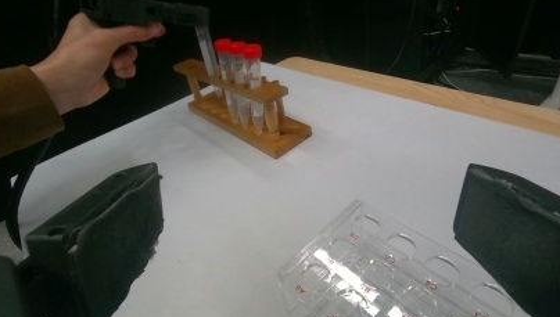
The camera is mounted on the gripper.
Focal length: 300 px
| real distance the spot at pixel (182, 227) to the spot at pixel (415, 284) | 9.2 inches. |
| d_depth(the spot at pixel (550, 78), the spot at pixel (237, 262)) | 50.7 inches. |
| range the spot at pixel (381, 64) to the spot at pixel (434, 47) | 14.4 inches. |
| camera range to the spot at pixel (103, 49) | 12.6 inches. |
| less depth (the spot at pixel (434, 47) vs the spot at pixel (182, 227)) | The spot at pixel (182, 227). |
| depth at the spot at pixel (381, 64) | 60.6 inches. |
| the spot at pixel (415, 284) depth | 6.3 inches. |
| distance the spot at pixel (550, 78) to the spot at pixel (103, 49) | 80.1 inches. |
